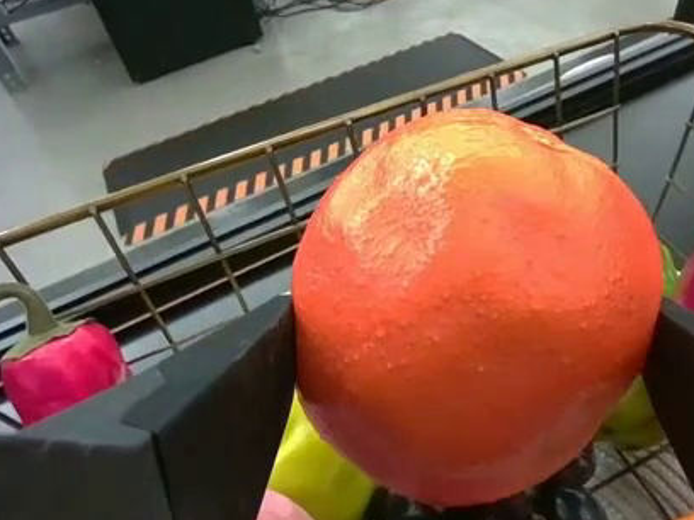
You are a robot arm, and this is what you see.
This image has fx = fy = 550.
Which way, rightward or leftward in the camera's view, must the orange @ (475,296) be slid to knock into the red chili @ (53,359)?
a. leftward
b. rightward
a. leftward
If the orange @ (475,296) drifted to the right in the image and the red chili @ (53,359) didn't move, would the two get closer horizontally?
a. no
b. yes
a. no
